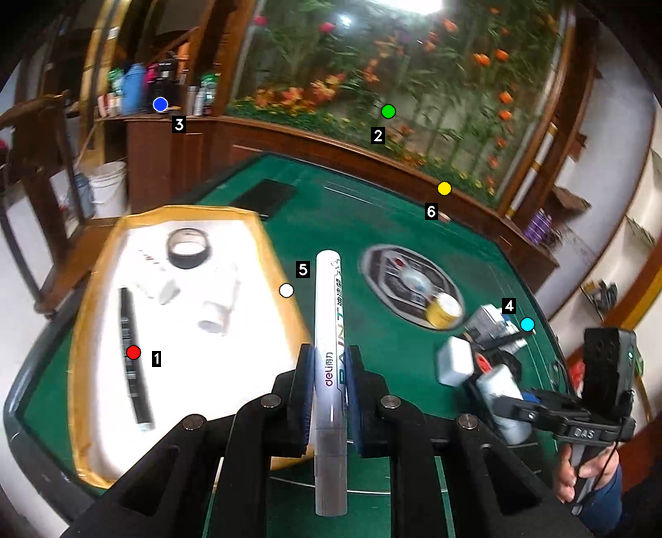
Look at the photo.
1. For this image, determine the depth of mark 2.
Seen from the camera, mark 2 lies at a depth of 44.0in.
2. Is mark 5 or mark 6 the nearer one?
Of mark 5 and mark 6, the one in front from the camera's view is mark 5.
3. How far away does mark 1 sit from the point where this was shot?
The distance between the camera and mark 1 comes out to 6.6in.
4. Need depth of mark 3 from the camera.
From the look of it, mark 3 is 39.1in from the camera.
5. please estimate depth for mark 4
Seen from the camera, mark 4 lies at a depth of 17.0in.
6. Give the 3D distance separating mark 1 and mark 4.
The straight-line distance between mark 1 and mark 4 is 26.4in.
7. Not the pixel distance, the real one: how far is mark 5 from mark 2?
The distance separating mark 5 and mark 2 is roughly 53.3in.
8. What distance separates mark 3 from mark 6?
distance from mark 3 to mark 6 is roughly 70.5in
